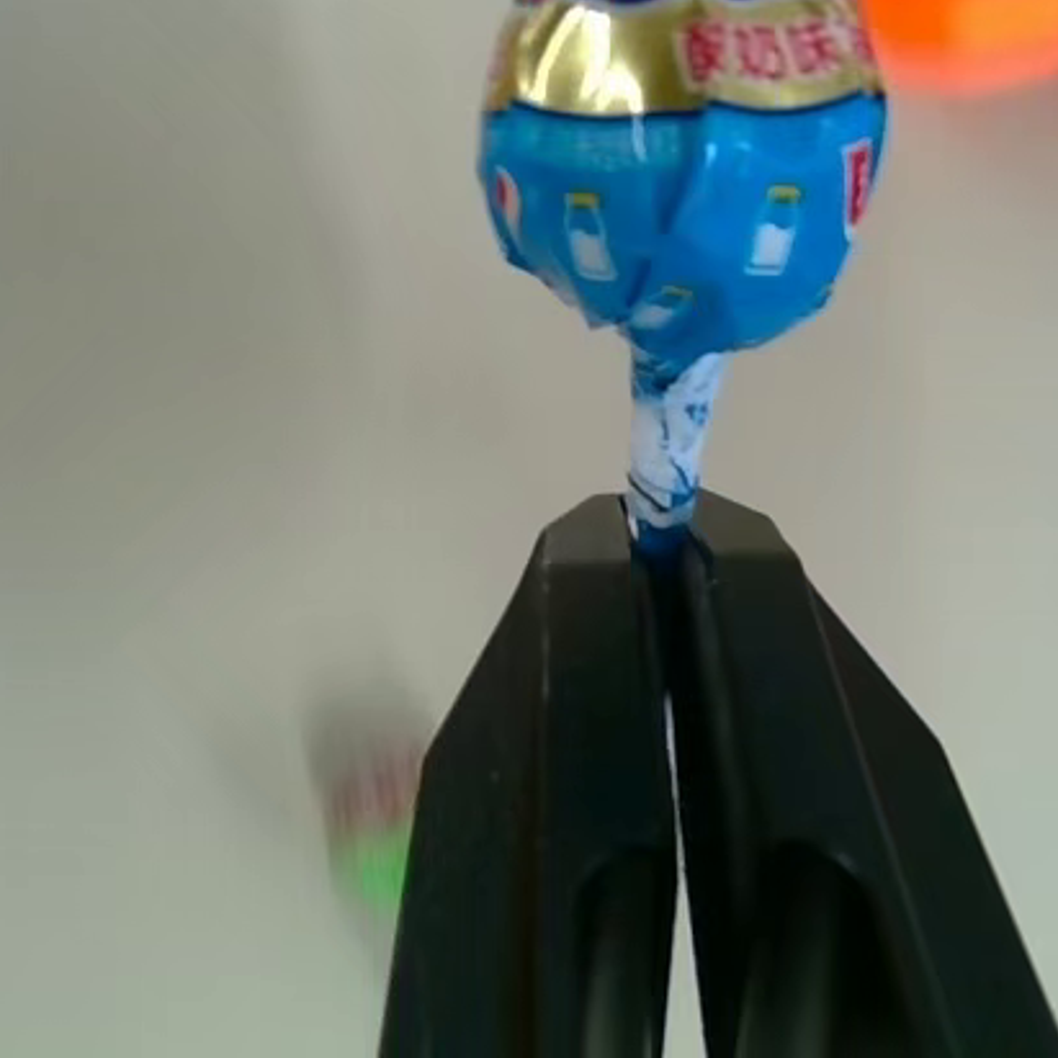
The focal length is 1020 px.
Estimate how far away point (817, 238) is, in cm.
7.3
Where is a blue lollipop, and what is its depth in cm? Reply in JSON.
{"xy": [680, 171], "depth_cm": 6.7}
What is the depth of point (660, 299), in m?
0.071
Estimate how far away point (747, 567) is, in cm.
7.7
